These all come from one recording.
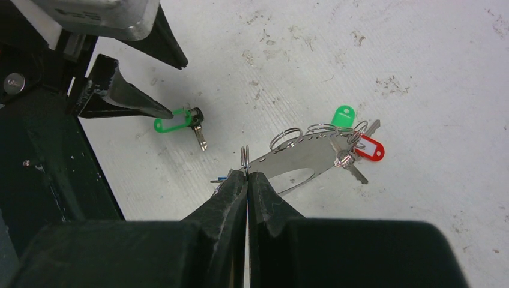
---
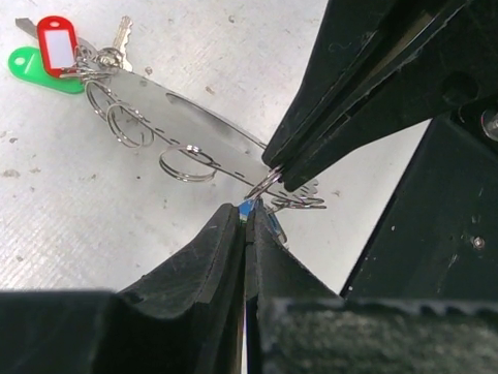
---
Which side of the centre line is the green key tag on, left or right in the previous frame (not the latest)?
Right
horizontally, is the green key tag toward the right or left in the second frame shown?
Left
